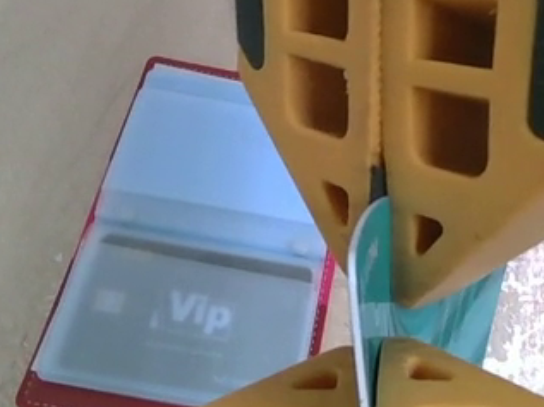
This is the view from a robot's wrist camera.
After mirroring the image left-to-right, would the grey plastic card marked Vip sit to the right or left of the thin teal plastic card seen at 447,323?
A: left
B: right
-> B
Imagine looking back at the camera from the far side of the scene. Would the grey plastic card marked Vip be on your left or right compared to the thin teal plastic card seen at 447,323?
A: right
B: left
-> A
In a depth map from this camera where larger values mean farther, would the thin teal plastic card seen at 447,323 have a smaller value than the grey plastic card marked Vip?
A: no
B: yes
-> B
